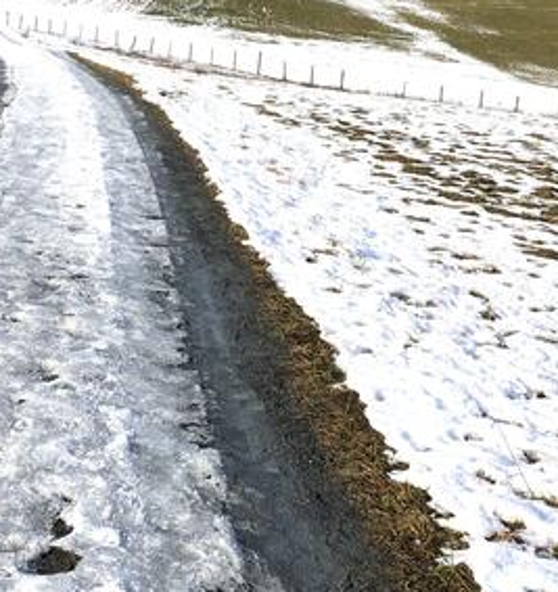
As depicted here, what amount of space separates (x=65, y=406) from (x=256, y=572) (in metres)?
2.73

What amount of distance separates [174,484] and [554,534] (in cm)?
317

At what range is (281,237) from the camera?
14.7m

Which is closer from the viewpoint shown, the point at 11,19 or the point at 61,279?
the point at 61,279

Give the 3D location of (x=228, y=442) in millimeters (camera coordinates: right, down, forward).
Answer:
(-502, 1372, 8365)

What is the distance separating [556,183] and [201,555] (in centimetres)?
1768

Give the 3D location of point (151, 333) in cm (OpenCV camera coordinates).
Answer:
(-158, 44, 1042)

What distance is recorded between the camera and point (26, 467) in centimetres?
731

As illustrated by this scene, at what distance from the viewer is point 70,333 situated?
9984mm

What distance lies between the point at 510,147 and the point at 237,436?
2059 cm

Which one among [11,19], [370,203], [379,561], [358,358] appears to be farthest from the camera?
[11,19]

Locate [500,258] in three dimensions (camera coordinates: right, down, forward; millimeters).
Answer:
(3831, -709, 15087)

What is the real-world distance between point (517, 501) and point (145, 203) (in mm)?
9651

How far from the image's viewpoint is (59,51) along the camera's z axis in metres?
40.3

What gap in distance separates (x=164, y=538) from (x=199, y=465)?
1166mm

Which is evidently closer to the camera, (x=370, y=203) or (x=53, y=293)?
(x=53, y=293)

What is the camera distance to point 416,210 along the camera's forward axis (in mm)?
17720

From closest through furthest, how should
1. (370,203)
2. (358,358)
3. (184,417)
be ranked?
(184,417) → (358,358) → (370,203)

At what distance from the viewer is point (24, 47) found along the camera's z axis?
3960cm

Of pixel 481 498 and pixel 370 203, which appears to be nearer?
pixel 481 498

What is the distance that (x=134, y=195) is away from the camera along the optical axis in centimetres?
1607

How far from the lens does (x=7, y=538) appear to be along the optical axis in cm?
646

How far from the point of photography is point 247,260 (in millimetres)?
13403
